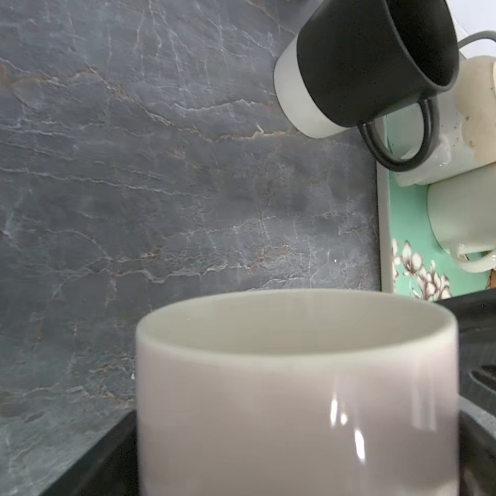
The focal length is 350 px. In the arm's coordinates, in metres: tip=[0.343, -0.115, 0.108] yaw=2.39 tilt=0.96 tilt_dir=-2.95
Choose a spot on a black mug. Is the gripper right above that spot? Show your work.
Black mug: pixel (372, 56)
Where the gripper would land: (295, 428)
Error right in the image ≈ 0.067 m
Error up in the image ≈ 0.156 m
Image right, in the arm's axes = (cos(yaw), sin(yaw)) = (cos(2.39), sin(2.39)) = (-0.731, 0.683)
Image up, in the arm's axes = (-sin(yaw), cos(yaw)) = (-0.683, -0.731)
Move = error right · image right + error up · image up = 0.067 · (-0.731, 0.683) + 0.156 · (-0.683, -0.731) = (-0.156, -0.068) m
Target = tip + move = (0.343, -0.115) + (-0.156, -0.068) = (0.187, -0.183) m
Length of the move = √((-0.156)² + (-0.068)²) = 0.170 m
Lined up (within 0.02 m)? 0.170 ≥ 0.02, so no
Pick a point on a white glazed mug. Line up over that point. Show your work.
White glazed mug: pixel (482, 118)
Where the gripper would land: (295, 428)
Error right in the image ≈ 0.206 m
Error up in the image ≈ 0.173 m
Image right, in the arm's axes = (cos(yaw), sin(yaw)) = (cos(2.39), sin(2.39)) = (-0.731, 0.683)
Image up, in the arm's axes = (-sin(yaw), cos(yaw)) = (-0.683, -0.731)
Move = error right · image right + error up · image up = 0.206 · (-0.731, 0.683) + 0.173 · (-0.683, -0.731) = (-0.269, 0.014) m
Target = tip + move = (0.343, -0.115) + (-0.269, 0.014) = (0.074, -0.101) m
Length of the move = √((-0.269)² + 0.014²) = 0.269 m
Lined up before moving (within 0.02 m)? 0.269 ≥ 0.02, so no
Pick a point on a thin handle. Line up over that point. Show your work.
Thin handle: pixel (393, 163)
Where the gripper would land: (295, 428)
Error right in the image ≈ 0.131 m
Error up in the image ≈ 0.128 m
Image right, in the arm's axes = (cos(yaw), sin(yaw)) = (cos(2.39), sin(2.39)) = (-0.731, 0.683)
Image up, in the arm's axes = (-sin(yaw), cos(yaw)) = (-0.683, -0.731)
Move = error right · image right + error up · image up = 0.131 · (-0.731, 0.683) + 0.128 · (-0.683, -0.731) = (-0.183, -0.004) m
Target = tip + move = (0.343, -0.115) + (-0.183, -0.004) = (0.160, -0.119) m
Length of the move = √((-0.183)² + (-0.004)²) = 0.183 m
Lined up before moving (within 0.02 m)? 0.183 ≥ 0.02, so no
